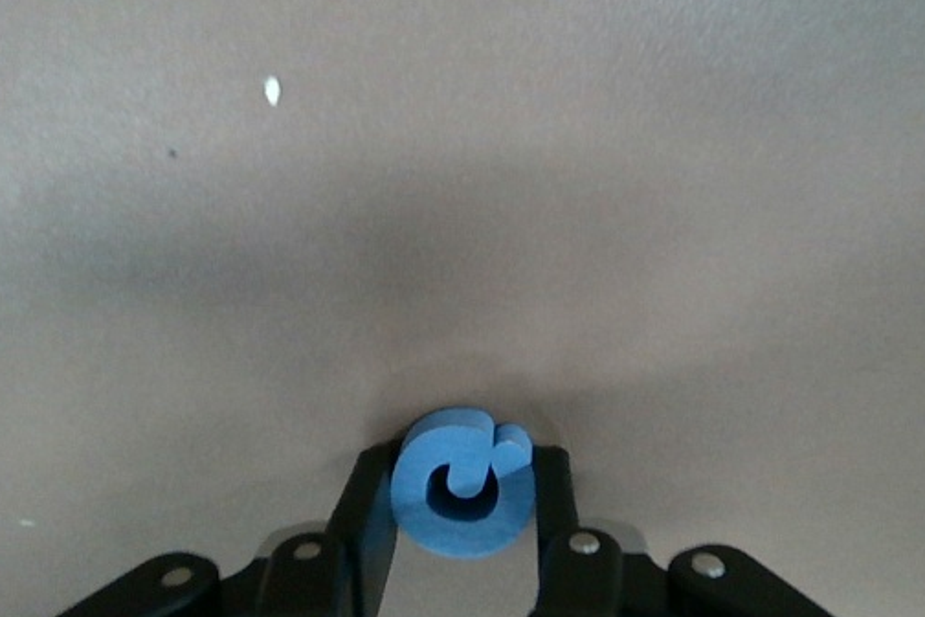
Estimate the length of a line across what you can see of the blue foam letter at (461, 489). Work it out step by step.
Actual size ≈ 3.1 cm
Edges: (461, 408), (461, 557)
Apparent size = 557 - 408 = 149 px
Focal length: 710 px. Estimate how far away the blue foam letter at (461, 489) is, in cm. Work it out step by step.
Distance = focal length × actual size / apparent size = 710 × 3.1 / 149 = 14.8 cm
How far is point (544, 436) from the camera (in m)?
0.161
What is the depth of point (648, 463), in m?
0.161
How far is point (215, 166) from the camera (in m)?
0.150
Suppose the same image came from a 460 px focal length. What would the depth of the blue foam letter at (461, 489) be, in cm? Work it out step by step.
Distance = focal length × actual size / apparent size = 460 × 3.1 / 149 = 9.6 cm
